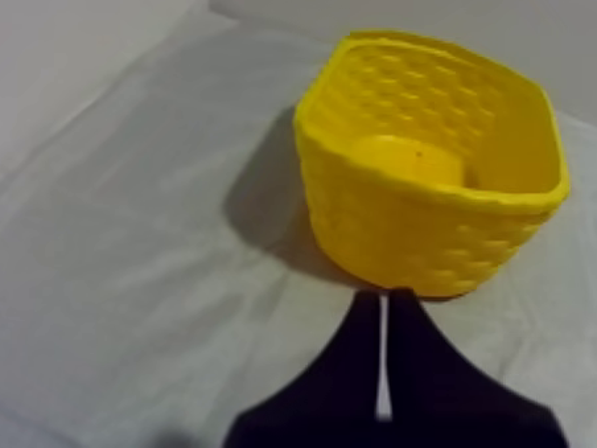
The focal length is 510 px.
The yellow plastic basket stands eleven centimetres high.
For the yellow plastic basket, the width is eighteen centimetres.
